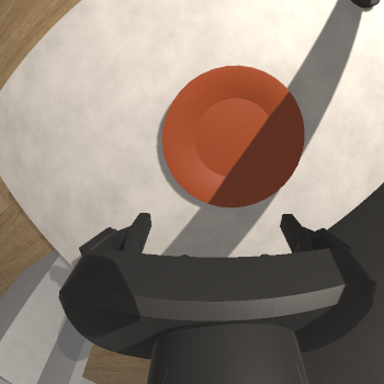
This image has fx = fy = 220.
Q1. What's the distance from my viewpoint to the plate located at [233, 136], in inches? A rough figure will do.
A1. About 11 inches.

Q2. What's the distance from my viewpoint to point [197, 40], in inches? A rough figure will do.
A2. About 9 inches.

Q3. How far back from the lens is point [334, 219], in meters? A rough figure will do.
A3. About 0.34 meters.

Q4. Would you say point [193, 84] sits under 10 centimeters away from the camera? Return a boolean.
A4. False

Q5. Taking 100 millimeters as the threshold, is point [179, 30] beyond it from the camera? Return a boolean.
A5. True

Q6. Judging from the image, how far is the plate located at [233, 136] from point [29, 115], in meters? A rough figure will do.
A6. About 0.32 meters.

